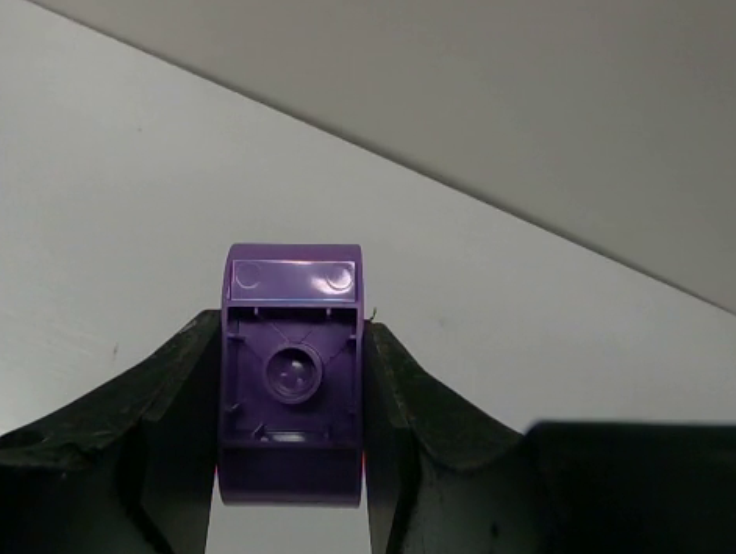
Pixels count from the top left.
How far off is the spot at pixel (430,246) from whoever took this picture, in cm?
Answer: 62.9
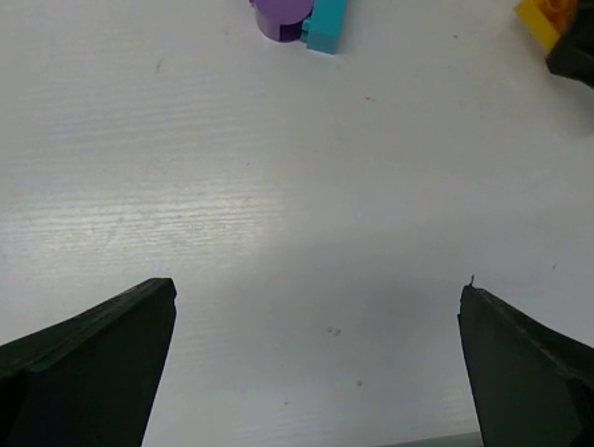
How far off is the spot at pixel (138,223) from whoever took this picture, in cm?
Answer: 35.3
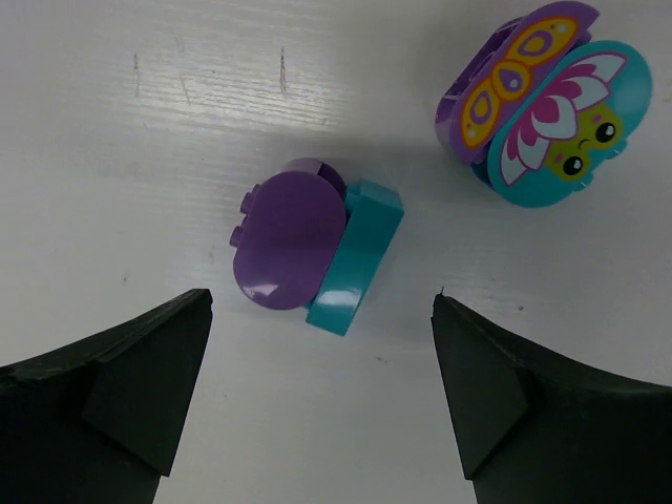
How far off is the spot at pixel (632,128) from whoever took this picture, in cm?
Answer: 14.6
